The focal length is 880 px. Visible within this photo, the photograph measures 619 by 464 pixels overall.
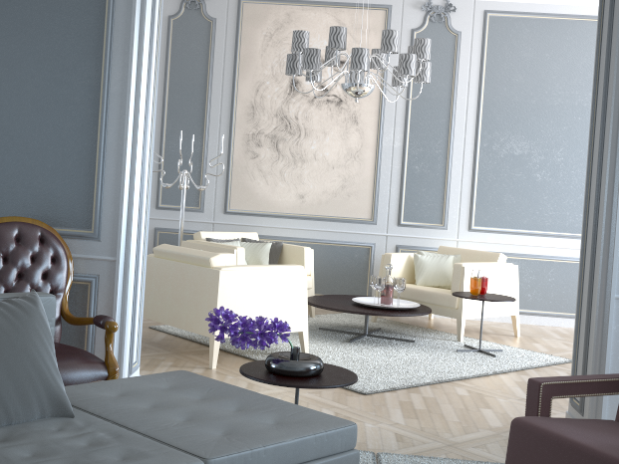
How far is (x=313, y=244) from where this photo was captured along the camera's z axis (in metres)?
7.50

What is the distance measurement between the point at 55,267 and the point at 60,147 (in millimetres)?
541

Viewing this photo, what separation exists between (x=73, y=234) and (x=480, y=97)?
4438 mm

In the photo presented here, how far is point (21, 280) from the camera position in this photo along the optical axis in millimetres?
3609

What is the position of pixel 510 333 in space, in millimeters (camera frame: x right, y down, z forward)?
(1551, 778, 6934)

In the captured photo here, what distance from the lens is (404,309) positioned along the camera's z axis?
6.08 metres

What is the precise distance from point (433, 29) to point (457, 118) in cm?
77

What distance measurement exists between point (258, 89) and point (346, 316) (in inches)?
80.4

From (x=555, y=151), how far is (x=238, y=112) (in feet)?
8.72

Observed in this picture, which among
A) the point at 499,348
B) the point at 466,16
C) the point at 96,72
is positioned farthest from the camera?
the point at 466,16

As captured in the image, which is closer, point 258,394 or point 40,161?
point 258,394

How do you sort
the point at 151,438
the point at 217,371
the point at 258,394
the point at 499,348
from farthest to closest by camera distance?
1. the point at 499,348
2. the point at 217,371
3. the point at 258,394
4. the point at 151,438

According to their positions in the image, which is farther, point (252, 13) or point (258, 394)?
point (252, 13)

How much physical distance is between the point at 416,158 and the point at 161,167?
2152 millimetres

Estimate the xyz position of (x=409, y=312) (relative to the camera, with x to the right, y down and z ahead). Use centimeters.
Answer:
(66, 53, 595)

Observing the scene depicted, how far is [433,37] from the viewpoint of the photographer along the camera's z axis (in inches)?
290

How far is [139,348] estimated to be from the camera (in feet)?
13.5

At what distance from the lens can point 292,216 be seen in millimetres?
7466

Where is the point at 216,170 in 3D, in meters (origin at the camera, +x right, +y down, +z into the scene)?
(-0.79, -0.52, 7.48)

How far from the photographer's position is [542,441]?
8.92 ft

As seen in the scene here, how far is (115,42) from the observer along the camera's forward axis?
381 centimetres

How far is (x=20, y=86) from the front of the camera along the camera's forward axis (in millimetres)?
3839

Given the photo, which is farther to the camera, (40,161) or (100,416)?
(40,161)
